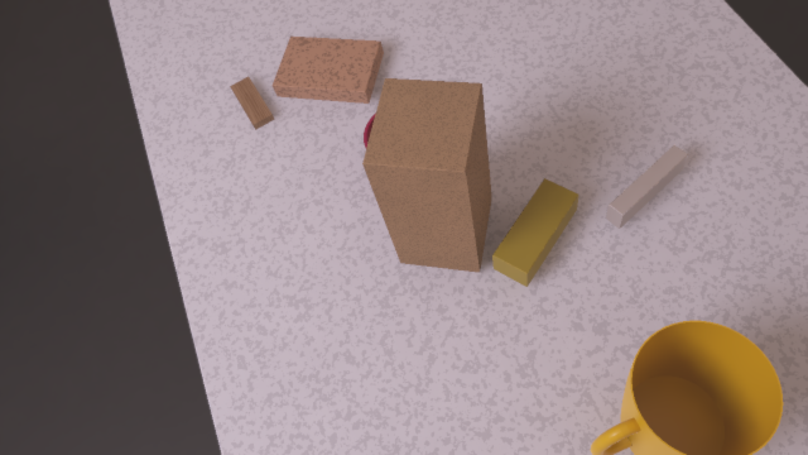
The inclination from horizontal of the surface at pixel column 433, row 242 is 90 degrees.
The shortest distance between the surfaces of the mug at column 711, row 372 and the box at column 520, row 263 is 12 centimeters.
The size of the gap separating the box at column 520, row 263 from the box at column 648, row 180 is 3 centimeters.
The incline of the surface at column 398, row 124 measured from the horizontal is 0 degrees.
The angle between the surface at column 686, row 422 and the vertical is 90 degrees.
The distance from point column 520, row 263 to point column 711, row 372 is 18 centimeters.
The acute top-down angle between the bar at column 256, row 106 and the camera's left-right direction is 60 degrees.
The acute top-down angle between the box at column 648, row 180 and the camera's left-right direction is 41 degrees.
